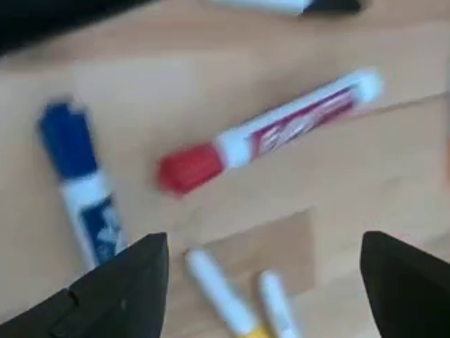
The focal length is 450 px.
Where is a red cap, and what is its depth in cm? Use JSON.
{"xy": [191, 165], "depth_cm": 18.3}
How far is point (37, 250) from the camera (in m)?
0.172
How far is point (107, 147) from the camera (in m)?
0.179
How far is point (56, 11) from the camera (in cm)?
16.1
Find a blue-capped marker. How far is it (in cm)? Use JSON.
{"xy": [63, 125], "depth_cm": 15.7}
